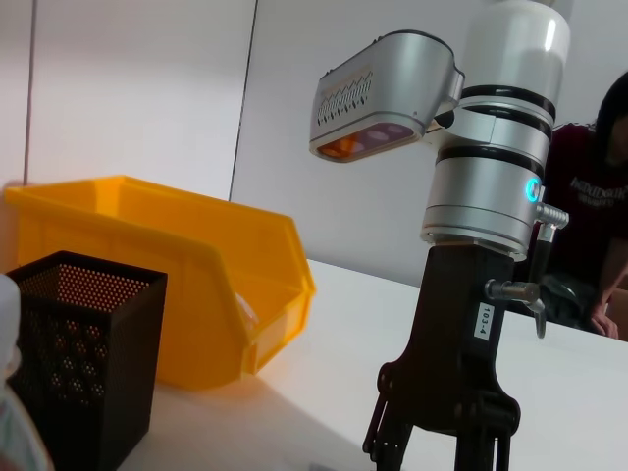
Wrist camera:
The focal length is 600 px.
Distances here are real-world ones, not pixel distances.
(1) Distance of the point at (212, 282) relative to the point at (240, 211)?
Solution: Around 139 millimeters
(2) depth of the point at (240, 211) relative to the point at (212, 282), how much more
Solution: Around 127 millimeters
(3) Which one is closer to the lens, the point at (97, 78) or the point at (71, 384), in this image?
Solution: The point at (71, 384)
(4) What is the depth value of the point at (32, 15)?
Solution: Around 457 millimeters
(5) distance from camera to the point at (223, 242)?
Solution: Around 549 millimeters
(6) Tell me the distance from the camera to the point at (203, 38).
Solution: Around 697 millimeters
(7) Taking depth into account, what's the distance between the point at (71, 384) and the point at (97, 78)?
Solution: Around 323 millimeters
